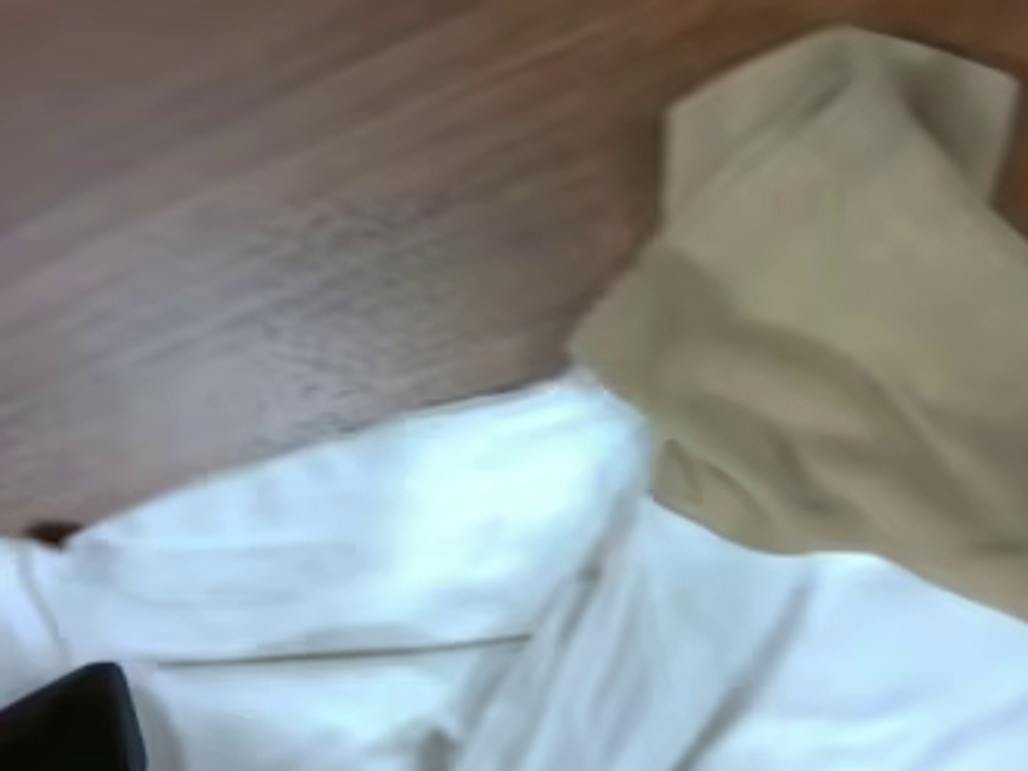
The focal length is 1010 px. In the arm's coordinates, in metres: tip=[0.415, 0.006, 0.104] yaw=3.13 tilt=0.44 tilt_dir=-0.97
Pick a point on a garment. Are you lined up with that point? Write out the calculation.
Garment: at (905, 410)
Spot straight below the gripper: (792, 486)
Error right in the image ≈ 0.022 m
Error up in the image ≈ 0.017 m
Image right, in the arm's axes = (cos(yaw), sin(yaw)) = (cos(3.13), sin(3.13)) = (-1.000, 0.012)
Image up, in the arm's axes = (-sin(yaw), cos(yaw)) = (-0.012, -1.000)
Move = error right · image right + error up · image up = 0.022 · (-1.000, 0.012) + 0.017 · (-0.012, -1.000) = (-0.022, -0.017) m
Target = tip + move = (0.415, 0.006) + (-0.022, -0.017) = (0.393, -0.011) m
Distance to move = √((-0.022)² + (-0.017)²) = 0.028 m
Lined up (within 0.02 m)? 0.028 ≥ 0.02, so no
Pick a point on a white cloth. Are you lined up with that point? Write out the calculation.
White cloth: at (506, 698)
Spot straight below the gripper: (792, 486)
Error right in the image ≈ -0.062 m
Error up in the image ≈ -0.052 m
Image right, in the arm's axes = (cos(yaw), sin(yaw)) = (cos(3.13), sin(3.13)) = (-1.000, 0.012)
Image up, in the arm's axes = (-sin(yaw), cos(yaw)) = (-0.012, -1.000)
Move = error right · image right + error up · image up = -0.062 · (-1.000, 0.012) + (-0.052) · (-0.012, -1.000) = (0.063, 0.051) m
Target = tip + move = (0.415, 0.006) + (0.063, 0.051) = (0.478, 0.057) m
Distance to move = √(0.063² + 0.051²) = 0.081 m
Lined up (within 0.02 m)? 0.081 ≥ 0.02, so no
